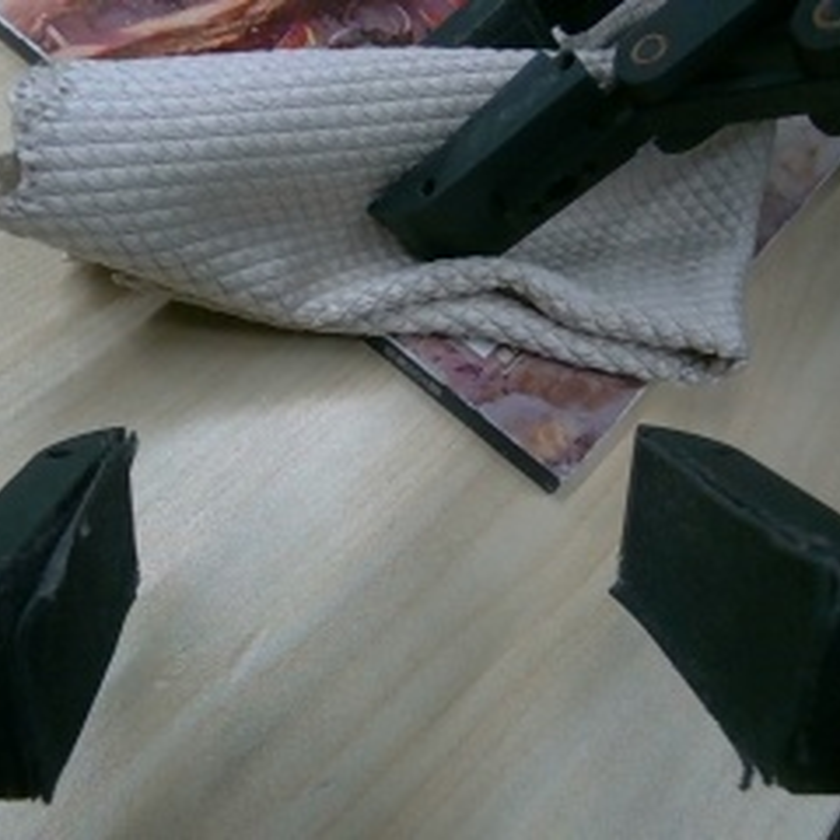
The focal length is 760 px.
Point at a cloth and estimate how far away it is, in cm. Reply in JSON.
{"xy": [316, 194], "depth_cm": 12.2}
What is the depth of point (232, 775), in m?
0.11
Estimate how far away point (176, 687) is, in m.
0.11
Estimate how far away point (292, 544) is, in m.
0.12
